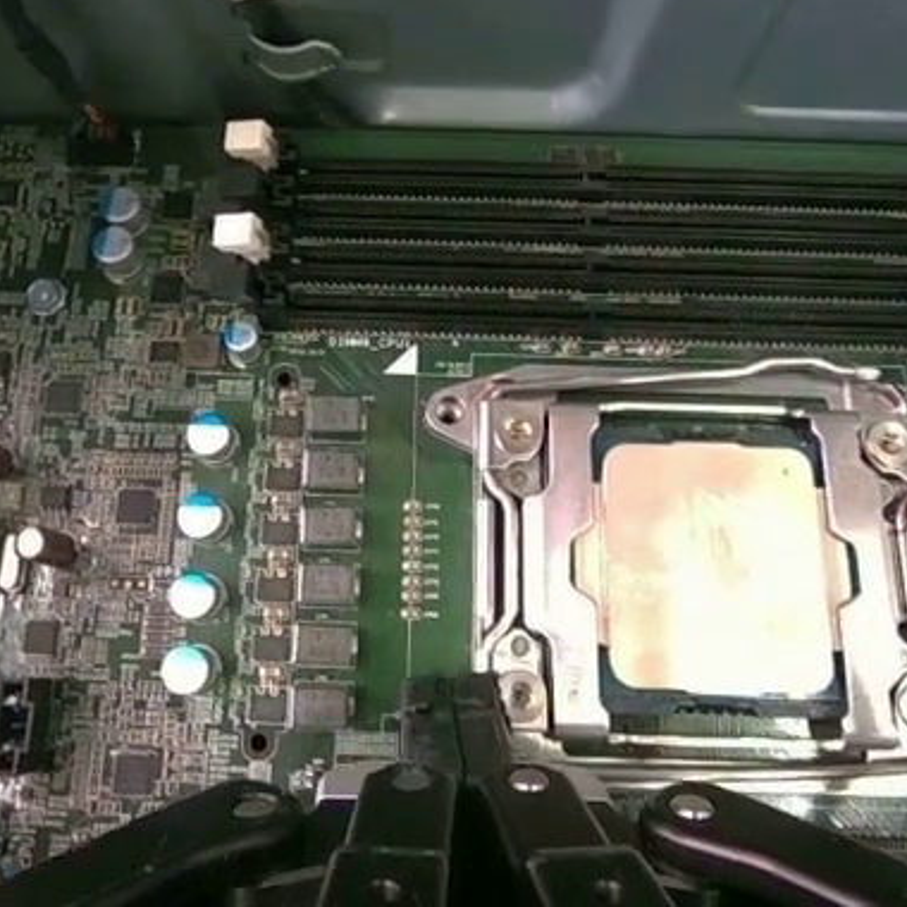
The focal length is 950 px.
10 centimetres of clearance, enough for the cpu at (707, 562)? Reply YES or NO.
YES
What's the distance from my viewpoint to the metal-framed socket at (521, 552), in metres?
roughly 0.169 metres
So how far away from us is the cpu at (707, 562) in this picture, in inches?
roughly 6.5 inches
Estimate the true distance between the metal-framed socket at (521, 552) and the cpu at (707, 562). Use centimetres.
roughly 3.2 centimetres
